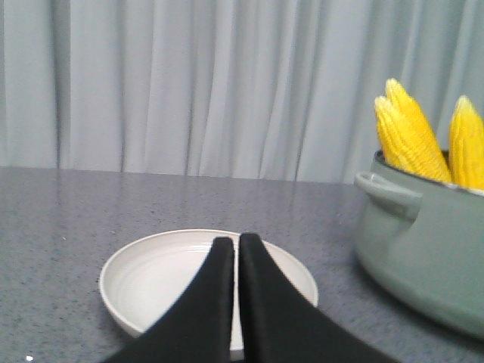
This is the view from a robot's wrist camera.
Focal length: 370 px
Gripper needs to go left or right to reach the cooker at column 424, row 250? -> It's right for the cooker at column 424, row 250.
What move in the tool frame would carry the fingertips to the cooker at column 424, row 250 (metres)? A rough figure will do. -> The gripper should go 0.17 metres right, 0.12 metres down and 0.18 metres forward.
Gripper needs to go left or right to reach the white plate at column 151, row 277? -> It's left for the white plate at column 151, row 277.
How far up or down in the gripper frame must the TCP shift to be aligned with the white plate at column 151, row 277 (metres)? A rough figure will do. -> The gripper should go 0.17 metres down.
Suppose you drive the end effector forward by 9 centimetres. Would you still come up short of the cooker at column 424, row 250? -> Yep
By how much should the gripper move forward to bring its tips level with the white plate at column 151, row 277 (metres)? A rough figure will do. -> The white plate at column 151, row 277: 0.20 metres.
